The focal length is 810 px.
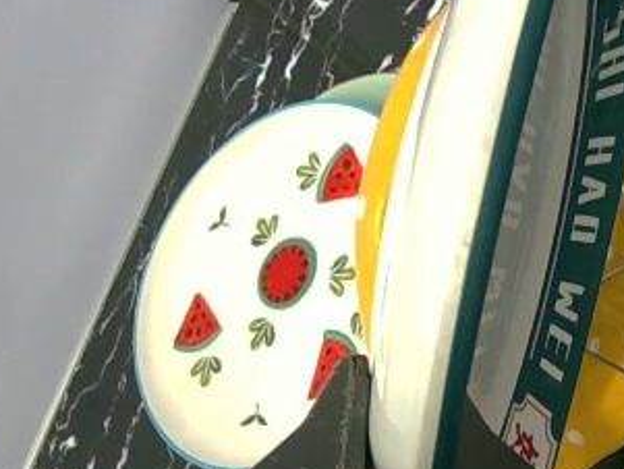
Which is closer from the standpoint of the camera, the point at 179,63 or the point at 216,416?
the point at 216,416

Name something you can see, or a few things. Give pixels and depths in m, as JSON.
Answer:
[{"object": "glossy white plate", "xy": [461, 181], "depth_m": 0.088}]

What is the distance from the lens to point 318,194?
0.449m

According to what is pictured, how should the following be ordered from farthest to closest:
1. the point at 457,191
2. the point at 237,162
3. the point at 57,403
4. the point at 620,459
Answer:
the point at 57,403 > the point at 237,162 > the point at 620,459 > the point at 457,191

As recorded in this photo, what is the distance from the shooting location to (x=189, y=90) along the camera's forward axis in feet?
2.682

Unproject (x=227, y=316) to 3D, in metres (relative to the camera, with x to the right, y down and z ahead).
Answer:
(-0.046, 0.046, 0.459)

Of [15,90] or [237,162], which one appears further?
[15,90]

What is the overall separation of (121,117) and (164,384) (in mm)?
384

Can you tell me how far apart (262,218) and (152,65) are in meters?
0.375

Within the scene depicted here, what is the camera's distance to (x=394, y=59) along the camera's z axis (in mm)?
560

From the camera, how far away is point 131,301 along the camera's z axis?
0.675 meters

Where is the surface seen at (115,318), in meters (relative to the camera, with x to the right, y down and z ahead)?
(-0.159, 0.069, 0.683)

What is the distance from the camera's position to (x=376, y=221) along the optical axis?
21.2cm

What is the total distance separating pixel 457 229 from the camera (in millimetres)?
87

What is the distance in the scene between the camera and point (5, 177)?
72.7cm

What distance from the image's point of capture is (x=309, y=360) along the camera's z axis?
408 mm

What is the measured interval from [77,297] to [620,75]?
0.668m

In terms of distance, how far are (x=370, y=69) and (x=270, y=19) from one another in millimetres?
154
